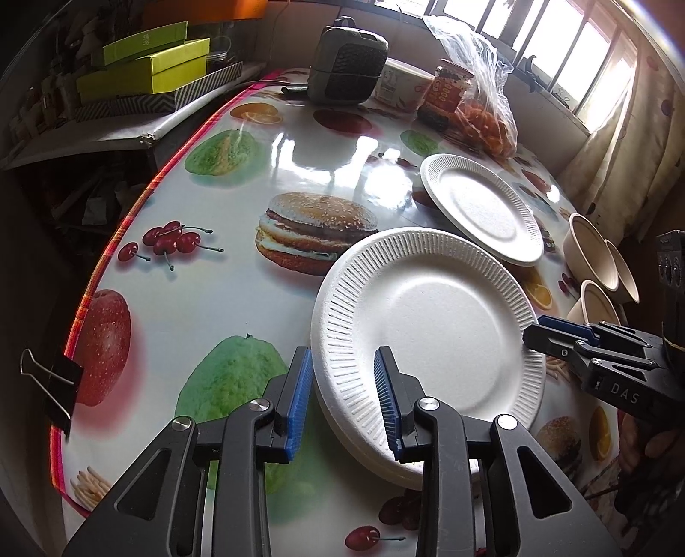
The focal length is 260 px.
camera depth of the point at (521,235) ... 25.6 centimeters
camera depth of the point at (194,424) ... 6.5 centimeters
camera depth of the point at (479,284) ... 18.5 centimeters
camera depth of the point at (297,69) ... 44.2 centimeters
